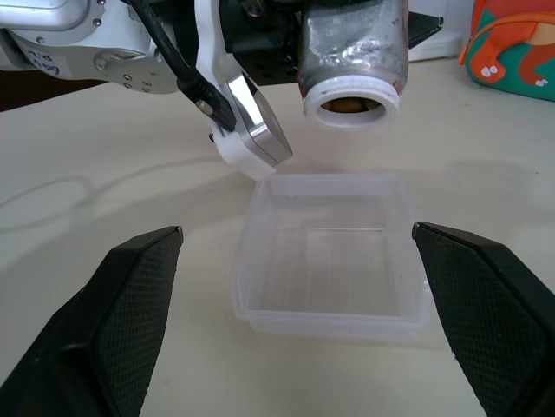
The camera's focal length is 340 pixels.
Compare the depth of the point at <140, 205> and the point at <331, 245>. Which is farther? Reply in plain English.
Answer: The point at <140, 205> is the more distant one.
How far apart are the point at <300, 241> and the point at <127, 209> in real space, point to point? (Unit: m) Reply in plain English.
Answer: Around 0.172 m.
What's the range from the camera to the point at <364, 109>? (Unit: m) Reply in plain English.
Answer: 0.167 m from the camera.
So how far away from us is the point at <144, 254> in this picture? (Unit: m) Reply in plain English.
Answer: The camera is 0.075 m from the point at <144, 254>.
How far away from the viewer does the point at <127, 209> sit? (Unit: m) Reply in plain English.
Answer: The depth is 0.324 m.
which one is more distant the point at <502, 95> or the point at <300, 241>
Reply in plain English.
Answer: Probably the point at <502, 95>.
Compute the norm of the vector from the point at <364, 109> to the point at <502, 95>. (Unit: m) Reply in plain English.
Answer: Best guess: 0.373 m.
